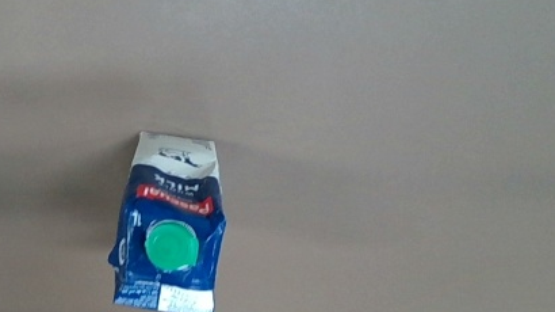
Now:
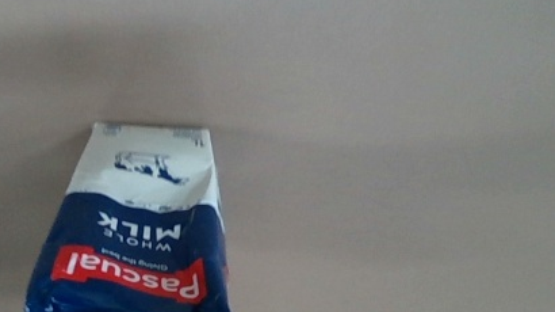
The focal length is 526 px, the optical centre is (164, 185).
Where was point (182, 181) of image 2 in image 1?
[198, 165]
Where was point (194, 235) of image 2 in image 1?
[205, 188]
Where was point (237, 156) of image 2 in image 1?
[231, 161]
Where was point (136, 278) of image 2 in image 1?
[177, 202]
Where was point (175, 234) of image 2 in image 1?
[195, 188]
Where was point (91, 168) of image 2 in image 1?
[145, 154]
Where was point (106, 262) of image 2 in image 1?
[162, 193]
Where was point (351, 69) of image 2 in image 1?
[307, 110]
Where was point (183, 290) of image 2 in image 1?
[201, 210]
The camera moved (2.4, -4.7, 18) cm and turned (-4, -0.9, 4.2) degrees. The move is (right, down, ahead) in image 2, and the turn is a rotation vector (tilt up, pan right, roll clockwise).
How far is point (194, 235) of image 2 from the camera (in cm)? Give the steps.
Same point in image 1: (205, 188)
Lens distortion: small
With the camera's turn undone = (205, 188) rotated by (4, 0.9, -4.2) degrees = (212, 148)
Shift in y = 148 - 235 = -87 px
Pixels from centre = 148 - 185 = -37 px
Depth = (focal length * move down - pixels from centre * move ahead) / shift = (526 * (-4.7) - (-37) * 18) / (-87) = (-2472.2 - (-666)) / (-87) = -1806.2 / (-87) = 20.8 cm
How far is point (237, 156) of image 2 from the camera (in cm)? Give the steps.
Same point in image 1: (231, 161)
Lens distortion: small
With the camera's turn undone = (231, 161) rotated by (4, 0.9, -4.2) degrees = (237, 119)
Shift in y = 119 - 156 = -37 px
Pixels from centre = 119 - 185 = -66 px
Depth = (focal length * move down - pixels from centre * move ahead) / shift = (526 * (-4.7) - (-66) * 18) / (-37) = (-2472.2 - (-1188)) / (-37) = -1284.2 / (-37) = 34.7 cm
